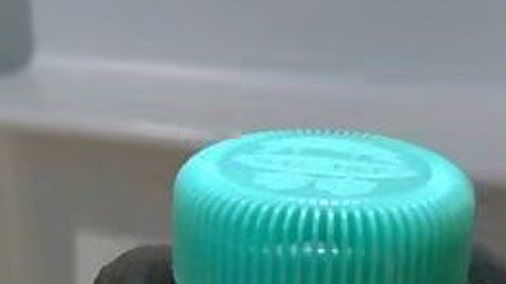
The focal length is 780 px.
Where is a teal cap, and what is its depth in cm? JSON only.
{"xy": [321, 242], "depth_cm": 6.7}
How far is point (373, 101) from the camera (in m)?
0.357
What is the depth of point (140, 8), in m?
0.390
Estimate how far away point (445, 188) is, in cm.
7.6
